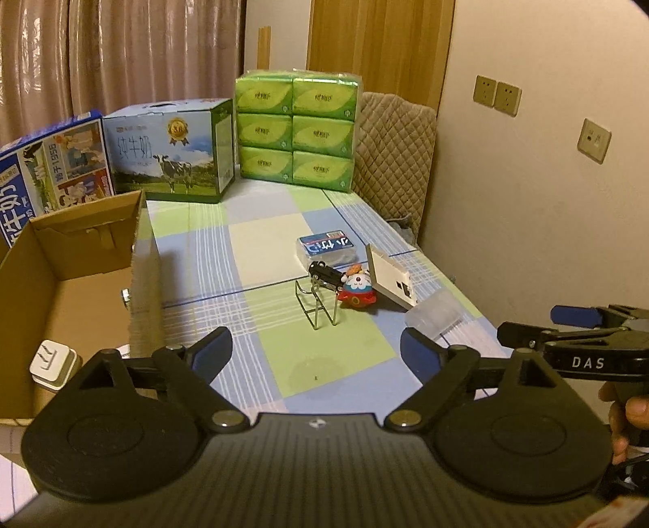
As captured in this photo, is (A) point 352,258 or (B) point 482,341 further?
(A) point 352,258

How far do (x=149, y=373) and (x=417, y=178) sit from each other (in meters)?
1.00

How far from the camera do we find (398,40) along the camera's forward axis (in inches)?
27.69

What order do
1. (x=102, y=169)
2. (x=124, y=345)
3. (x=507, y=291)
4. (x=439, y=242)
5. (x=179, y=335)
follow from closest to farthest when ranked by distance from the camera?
(x=124, y=345) → (x=179, y=335) → (x=102, y=169) → (x=507, y=291) → (x=439, y=242)

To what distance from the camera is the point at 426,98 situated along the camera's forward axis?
2.853 feet

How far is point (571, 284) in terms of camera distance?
61.4 centimetres

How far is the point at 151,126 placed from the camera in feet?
1.61

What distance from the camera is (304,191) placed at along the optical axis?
66.8 centimetres

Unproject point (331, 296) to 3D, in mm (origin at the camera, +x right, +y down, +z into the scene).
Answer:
(21, 55, 426)

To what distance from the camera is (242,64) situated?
123.6cm

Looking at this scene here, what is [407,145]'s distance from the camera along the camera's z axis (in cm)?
87.1

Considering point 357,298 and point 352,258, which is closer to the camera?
point 357,298

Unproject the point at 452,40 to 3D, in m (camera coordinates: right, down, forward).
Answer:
(0.455, -0.728, 0.747)

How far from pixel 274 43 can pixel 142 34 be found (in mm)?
752

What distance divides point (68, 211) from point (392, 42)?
0.89 m

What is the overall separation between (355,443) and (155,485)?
0.04 m

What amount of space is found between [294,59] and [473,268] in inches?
34.90

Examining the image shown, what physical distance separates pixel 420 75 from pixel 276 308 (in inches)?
34.01

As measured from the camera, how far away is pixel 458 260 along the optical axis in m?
1.02

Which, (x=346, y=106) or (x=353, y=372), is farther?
(x=346, y=106)

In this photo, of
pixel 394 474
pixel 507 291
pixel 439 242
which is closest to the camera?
pixel 394 474

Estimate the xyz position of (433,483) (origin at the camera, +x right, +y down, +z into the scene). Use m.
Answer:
(0.021, 0.040, 0.040)

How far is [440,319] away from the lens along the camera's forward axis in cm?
38.1
